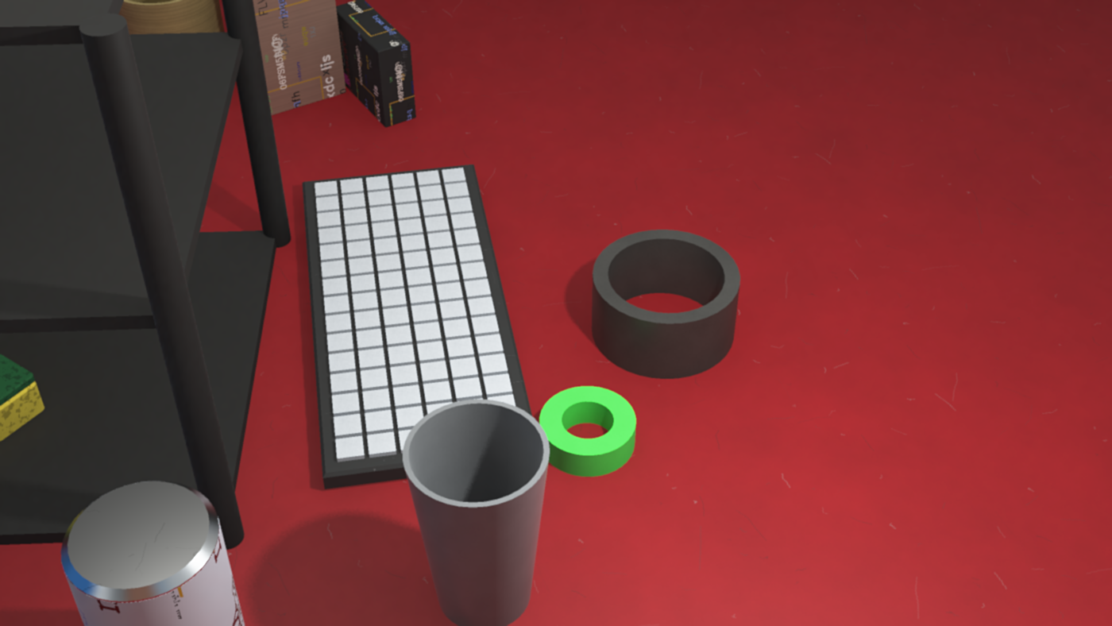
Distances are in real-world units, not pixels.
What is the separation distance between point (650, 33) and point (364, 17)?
26.5 centimetres

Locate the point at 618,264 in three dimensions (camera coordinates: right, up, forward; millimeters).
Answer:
(42, 33, 928)

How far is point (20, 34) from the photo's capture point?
0.584m

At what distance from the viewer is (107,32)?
578 millimetres

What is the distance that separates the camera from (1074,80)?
1.172 metres

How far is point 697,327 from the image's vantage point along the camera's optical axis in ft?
2.871

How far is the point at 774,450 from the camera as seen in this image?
2.797 ft

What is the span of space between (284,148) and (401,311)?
0.799ft

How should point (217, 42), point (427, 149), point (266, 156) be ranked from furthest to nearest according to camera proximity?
1. point (427, 149)
2. point (266, 156)
3. point (217, 42)

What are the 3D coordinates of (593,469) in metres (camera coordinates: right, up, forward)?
(0.023, -0.093, 0.832)

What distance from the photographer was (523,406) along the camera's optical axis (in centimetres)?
86.2

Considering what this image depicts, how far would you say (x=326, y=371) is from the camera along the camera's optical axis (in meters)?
0.886

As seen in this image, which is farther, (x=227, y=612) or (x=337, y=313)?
(x=337, y=313)

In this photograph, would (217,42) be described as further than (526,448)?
Yes

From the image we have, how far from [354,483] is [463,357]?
0.115 meters

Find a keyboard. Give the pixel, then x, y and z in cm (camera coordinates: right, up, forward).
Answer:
(401, 313), at (-10.3, 0.0, 92.3)

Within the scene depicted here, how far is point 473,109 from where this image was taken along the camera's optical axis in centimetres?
114.0

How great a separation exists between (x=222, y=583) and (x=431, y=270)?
0.336 metres
